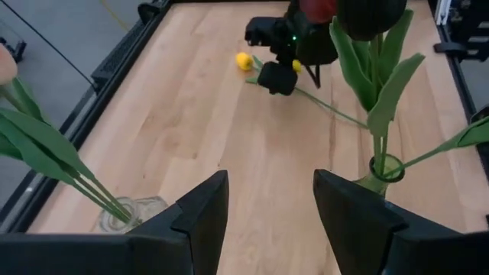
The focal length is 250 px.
the green vase at (382, 169) distance from viewpoint (inches) = 10.6
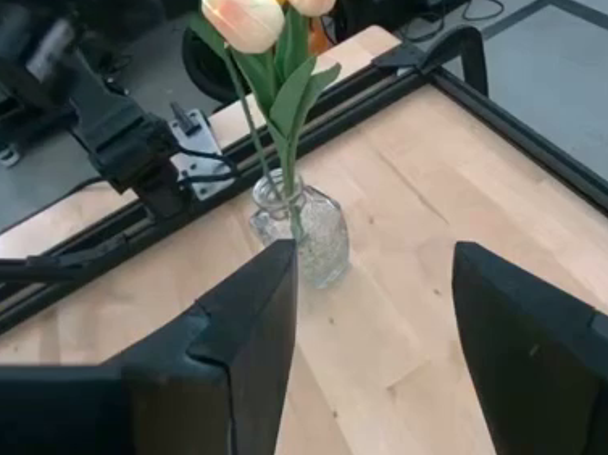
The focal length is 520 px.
the cream tulip at (245, 16) distance from viewpoint (inches) = 11.2
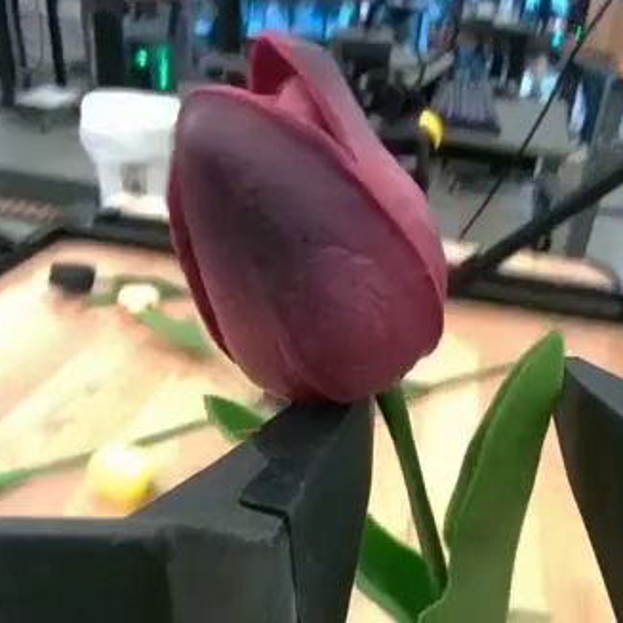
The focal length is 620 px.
the dark red tulip distance from viewpoint (inches) = 3.1
